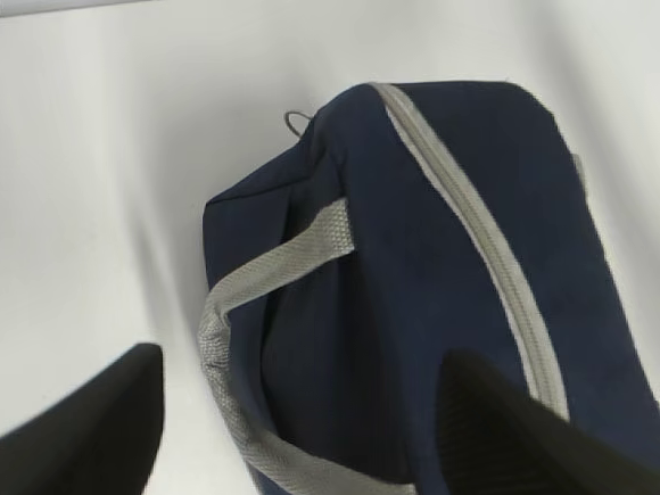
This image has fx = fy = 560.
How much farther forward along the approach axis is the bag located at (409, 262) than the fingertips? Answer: 0.089 m.
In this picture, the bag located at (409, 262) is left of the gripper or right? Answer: Right.
